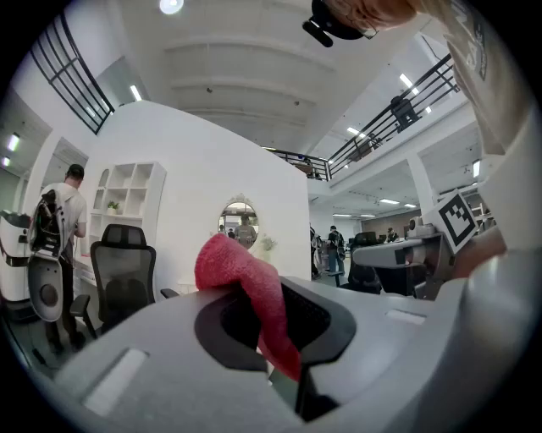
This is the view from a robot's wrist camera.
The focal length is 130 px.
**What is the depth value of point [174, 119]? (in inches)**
about 58.6 inches

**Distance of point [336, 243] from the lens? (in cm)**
about 415.3 centimetres

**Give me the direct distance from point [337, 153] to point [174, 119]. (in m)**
about 4.454 metres

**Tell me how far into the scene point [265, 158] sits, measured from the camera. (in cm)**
about 170.3 centimetres

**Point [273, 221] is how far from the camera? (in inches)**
about 60.9 inches

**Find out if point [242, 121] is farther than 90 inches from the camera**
yes

